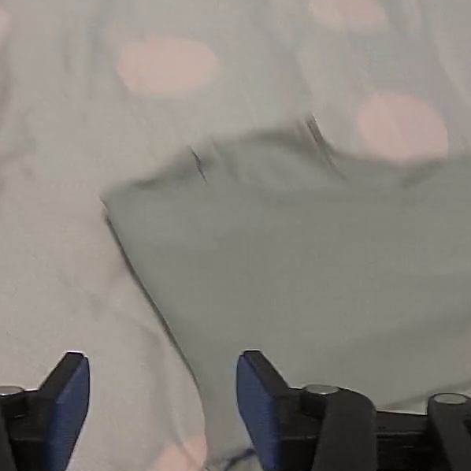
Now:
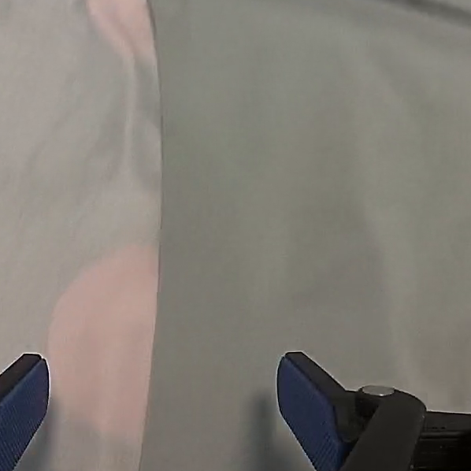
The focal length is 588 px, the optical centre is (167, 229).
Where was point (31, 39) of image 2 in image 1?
out of view
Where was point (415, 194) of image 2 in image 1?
out of view
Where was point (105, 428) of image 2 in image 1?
out of view
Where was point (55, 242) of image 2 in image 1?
out of view
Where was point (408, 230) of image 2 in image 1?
out of view
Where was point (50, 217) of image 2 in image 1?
out of view
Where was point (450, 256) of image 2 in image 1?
out of view
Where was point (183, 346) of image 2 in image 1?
out of view
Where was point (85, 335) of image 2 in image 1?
out of view
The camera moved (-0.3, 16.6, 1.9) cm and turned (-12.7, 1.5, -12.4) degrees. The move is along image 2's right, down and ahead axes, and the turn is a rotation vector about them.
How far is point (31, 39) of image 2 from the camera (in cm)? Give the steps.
In image 1: out of view, so can't triangulate
Depth ≈ 23.3 cm
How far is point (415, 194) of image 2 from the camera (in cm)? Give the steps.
In image 1: out of view, so can't triangulate
Depth ≈ 22.8 cm
